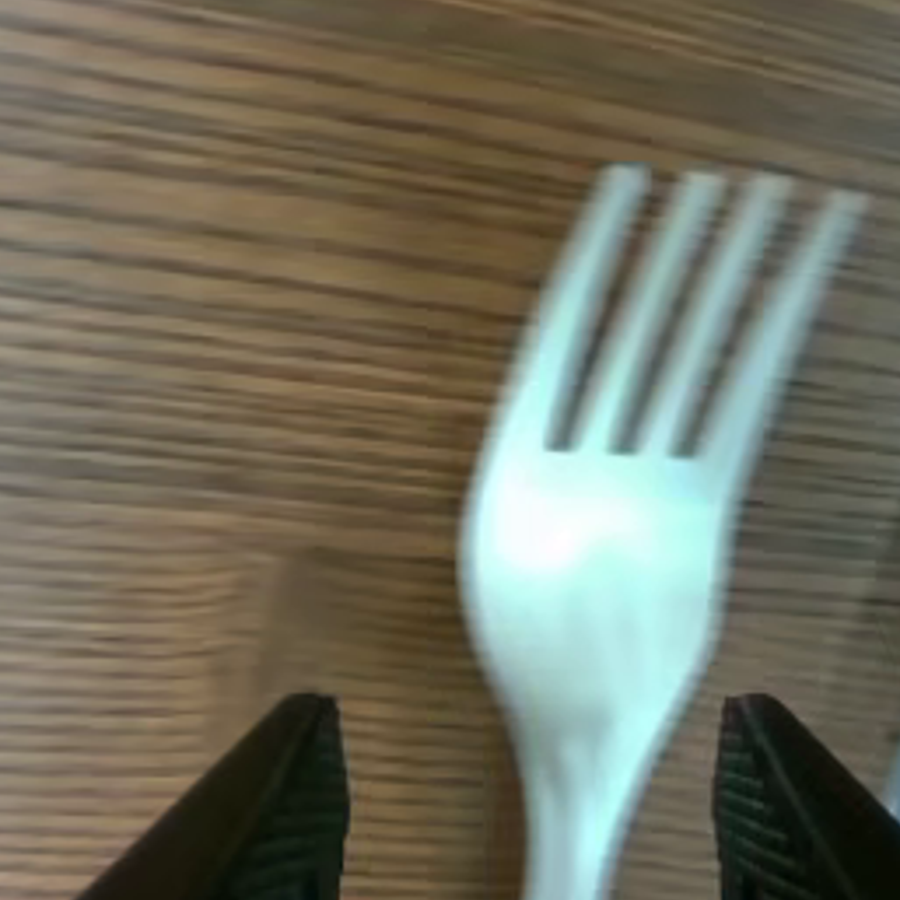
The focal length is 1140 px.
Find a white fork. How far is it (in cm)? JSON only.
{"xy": [604, 488], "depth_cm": 11.5}
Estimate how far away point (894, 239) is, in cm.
11.6
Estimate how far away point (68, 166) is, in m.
0.098
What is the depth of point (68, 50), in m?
0.096
